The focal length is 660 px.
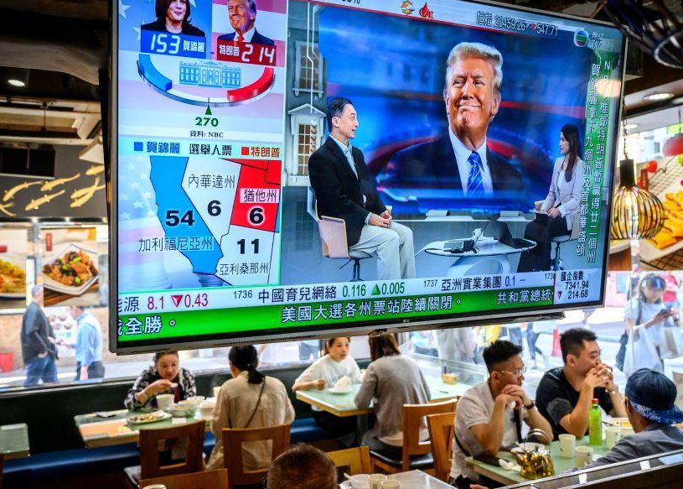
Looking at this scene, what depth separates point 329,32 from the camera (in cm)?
196

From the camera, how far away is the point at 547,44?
2.33m

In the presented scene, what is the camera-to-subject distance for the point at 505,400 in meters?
3.74

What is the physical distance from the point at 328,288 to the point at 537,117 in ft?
3.36

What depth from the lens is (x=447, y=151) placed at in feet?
7.17

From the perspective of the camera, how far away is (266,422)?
183 inches

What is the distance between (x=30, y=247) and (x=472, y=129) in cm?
595

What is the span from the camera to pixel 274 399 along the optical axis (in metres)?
4.71

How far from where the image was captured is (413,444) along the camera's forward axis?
4731 mm

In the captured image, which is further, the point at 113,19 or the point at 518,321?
the point at 518,321

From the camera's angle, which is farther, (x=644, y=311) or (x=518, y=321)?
(x=644, y=311)

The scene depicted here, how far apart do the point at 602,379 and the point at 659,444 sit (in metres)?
1.21

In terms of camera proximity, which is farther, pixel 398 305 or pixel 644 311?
pixel 644 311

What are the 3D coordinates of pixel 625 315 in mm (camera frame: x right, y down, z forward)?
(2821, 707, 6429)

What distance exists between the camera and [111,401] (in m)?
6.32

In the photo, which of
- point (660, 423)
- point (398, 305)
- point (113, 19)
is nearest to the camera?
point (113, 19)

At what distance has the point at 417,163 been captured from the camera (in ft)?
6.98

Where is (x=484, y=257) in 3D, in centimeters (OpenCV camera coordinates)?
(50, 5, 225)

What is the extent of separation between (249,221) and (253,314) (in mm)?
268

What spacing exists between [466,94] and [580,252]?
764 millimetres

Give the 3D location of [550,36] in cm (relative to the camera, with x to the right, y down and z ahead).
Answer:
(75, -75, 233)

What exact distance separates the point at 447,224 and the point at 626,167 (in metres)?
2.31

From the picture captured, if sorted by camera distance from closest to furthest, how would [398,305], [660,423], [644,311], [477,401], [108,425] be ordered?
[398,305] → [660,423] → [477,401] → [108,425] → [644,311]
